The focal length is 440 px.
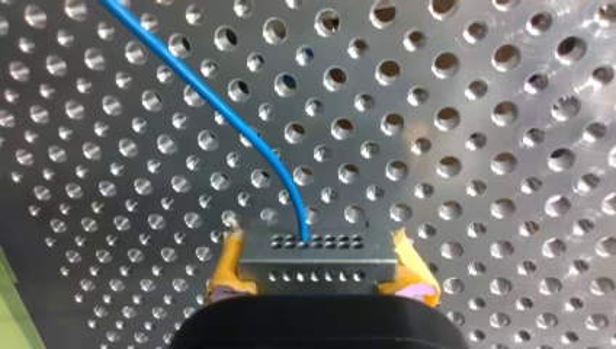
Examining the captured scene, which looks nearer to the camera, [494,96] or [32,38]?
[494,96]

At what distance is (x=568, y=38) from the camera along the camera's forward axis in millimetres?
146

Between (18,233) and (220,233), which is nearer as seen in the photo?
(220,233)

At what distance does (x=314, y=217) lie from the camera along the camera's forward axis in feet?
0.67

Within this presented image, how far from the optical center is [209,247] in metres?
0.22

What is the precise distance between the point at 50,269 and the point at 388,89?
217 millimetres

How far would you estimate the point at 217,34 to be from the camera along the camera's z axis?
0.556 feet

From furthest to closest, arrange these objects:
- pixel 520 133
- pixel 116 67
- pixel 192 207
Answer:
pixel 192 207 > pixel 116 67 > pixel 520 133

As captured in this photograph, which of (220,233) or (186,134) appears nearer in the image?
(186,134)

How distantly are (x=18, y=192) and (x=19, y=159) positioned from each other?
21mm

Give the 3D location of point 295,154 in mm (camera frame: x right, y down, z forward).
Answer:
(-6, -14, 187)

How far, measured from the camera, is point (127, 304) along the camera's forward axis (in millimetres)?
254

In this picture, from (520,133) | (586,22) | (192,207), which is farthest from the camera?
(192,207)

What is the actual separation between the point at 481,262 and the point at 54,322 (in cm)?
25.5

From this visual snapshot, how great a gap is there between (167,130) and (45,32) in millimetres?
63

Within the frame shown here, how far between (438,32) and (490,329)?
0.458 feet

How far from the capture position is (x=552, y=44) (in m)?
0.15

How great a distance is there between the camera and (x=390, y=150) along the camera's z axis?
17.7 cm

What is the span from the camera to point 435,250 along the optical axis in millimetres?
195

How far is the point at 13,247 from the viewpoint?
25.1 centimetres

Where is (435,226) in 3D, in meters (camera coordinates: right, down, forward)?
(0.054, 0.017, 0.189)

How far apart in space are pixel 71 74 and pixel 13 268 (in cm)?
13.9

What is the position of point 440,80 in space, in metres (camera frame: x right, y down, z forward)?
(0.048, -0.039, 0.161)
